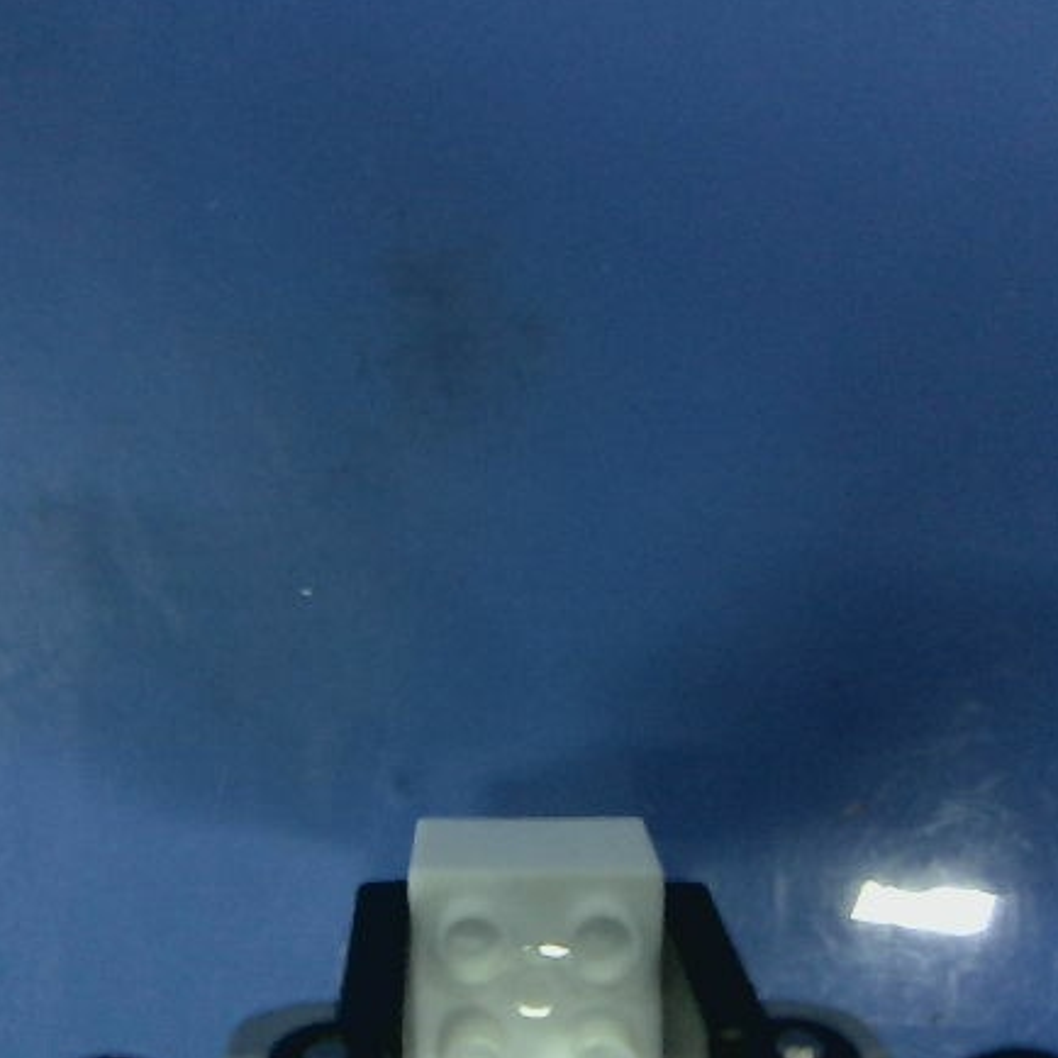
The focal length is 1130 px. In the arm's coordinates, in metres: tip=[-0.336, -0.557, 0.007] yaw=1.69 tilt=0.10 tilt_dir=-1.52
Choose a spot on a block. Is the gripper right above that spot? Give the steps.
Block: at (532, 988)
Going straight down, the gripper lands at: (542, 940)
Offset right in the image: about -0.001 m
Offset up in the image: about 0.000 m
Image right, in the arm's axes = (cos(yaw), sin(yaw)) = (cos(1.69), sin(1.69)) = (-0.119, 0.993)
Image up, in the arm's axes = (-sin(yaw), cos(yaw)) = (-0.993, -0.119)
Move = offset right * image right + offset up * image up = -0.001 * (-0.119, 0.993) + 0.000 * (-0.993, -0.119) = (0.000, -0.001) m
Target = tip + move = (-0.336, -0.557) + (0.000, -0.001) = (-0.336, -0.558) m
Distance to move = sqrt(0.000^2 + (-0.001)^2) = 0.001 m
Lined up (within 0.02 m)? 0.001 < 0.02, so yes
